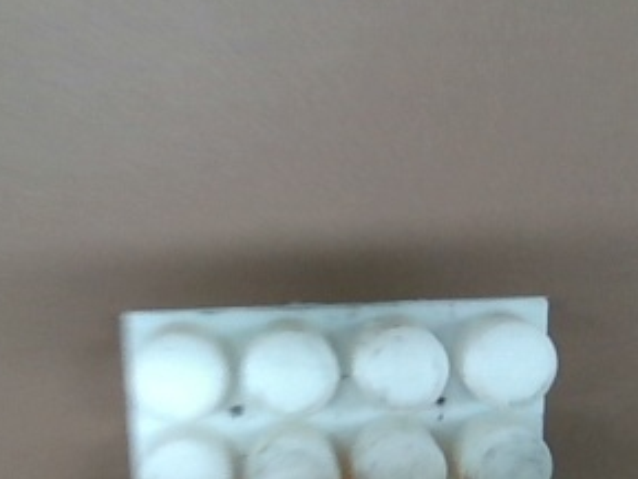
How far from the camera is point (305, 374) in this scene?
0.21 metres

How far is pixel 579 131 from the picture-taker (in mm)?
261

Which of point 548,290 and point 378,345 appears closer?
point 378,345

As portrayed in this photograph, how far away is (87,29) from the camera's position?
0.24m

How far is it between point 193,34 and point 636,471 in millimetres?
196

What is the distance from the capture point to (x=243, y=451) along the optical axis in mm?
216

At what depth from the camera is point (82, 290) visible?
0.25 metres

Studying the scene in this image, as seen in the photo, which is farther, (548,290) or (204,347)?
(548,290)

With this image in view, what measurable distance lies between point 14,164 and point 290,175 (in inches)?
3.15

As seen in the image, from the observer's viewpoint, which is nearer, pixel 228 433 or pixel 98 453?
pixel 228 433

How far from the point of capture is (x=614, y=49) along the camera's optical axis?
10.19 inches

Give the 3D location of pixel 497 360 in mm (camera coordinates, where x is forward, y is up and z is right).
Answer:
(226, -32, 47)

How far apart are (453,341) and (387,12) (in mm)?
95

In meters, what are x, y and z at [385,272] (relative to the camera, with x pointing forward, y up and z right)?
(0.261, -0.010, 0.020)

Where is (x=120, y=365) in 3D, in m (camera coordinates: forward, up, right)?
(0.257, -0.039, -0.061)

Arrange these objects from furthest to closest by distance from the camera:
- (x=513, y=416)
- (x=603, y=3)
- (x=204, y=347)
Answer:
(x=603, y=3) > (x=513, y=416) > (x=204, y=347)

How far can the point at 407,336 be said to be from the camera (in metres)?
0.22

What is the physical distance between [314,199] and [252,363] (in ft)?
0.21

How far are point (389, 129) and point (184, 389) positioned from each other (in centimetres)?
9.9

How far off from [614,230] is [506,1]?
76 millimetres

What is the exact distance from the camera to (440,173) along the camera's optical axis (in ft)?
0.85

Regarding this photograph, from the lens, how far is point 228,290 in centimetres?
25.7

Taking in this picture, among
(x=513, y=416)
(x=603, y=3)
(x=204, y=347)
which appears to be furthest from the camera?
(x=603, y=3)
